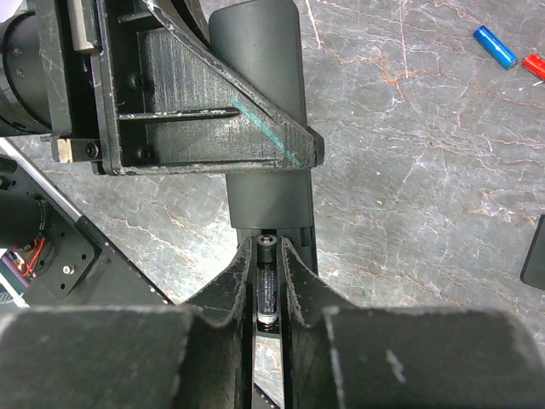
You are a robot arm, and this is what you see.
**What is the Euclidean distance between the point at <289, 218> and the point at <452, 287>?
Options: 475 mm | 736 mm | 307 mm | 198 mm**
198 mm

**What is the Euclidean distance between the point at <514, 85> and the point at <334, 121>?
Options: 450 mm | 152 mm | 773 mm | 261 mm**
152 mm

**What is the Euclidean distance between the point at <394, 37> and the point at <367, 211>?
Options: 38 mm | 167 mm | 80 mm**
167 mm

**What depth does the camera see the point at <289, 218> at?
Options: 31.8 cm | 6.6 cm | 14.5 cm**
14.5 cm

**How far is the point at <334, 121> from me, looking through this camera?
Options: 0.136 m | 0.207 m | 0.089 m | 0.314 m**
0.314 m

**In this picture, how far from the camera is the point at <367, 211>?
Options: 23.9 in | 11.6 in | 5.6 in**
11.6 in

